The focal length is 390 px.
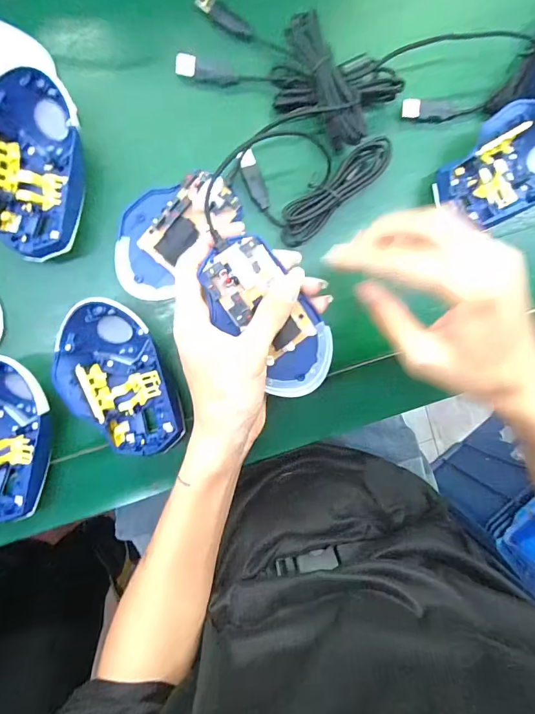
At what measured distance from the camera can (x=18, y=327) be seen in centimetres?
30.4

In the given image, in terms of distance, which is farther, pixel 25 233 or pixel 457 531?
pixel 457 531

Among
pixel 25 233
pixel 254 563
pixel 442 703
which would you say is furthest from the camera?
pixel 254 563

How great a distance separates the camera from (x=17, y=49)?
277 millimetres

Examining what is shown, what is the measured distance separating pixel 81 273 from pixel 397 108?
0.29 meters

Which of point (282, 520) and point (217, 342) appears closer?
point (217, 342)

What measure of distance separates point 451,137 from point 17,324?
39.0 centimetres

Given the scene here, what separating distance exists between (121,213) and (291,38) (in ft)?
0.60

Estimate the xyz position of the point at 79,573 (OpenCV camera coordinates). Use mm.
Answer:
(-329, 377, 679)

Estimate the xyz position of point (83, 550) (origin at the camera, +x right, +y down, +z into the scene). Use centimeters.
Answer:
(-32.8, 34.6, 69.5)

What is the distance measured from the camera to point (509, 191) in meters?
0.32

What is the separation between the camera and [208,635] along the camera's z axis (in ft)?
0.97

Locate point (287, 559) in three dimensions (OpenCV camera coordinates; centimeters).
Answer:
(1.6, 16.7, 32.0)

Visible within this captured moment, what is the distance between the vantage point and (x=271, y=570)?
0.32 metres

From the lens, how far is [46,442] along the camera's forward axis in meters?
0.28

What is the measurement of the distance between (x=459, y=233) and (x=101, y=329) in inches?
9.97

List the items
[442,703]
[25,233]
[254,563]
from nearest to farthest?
1. [442,703]
2. [25,233]
3. [254,563]

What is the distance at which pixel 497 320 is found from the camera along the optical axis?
0.706 ft

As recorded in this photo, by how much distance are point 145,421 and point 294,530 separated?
156mm

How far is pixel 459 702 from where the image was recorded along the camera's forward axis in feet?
0.64

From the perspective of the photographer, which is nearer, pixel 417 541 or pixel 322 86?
pixel 322 86

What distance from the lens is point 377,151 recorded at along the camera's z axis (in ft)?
1.00

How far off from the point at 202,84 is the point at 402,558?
40.9 cm
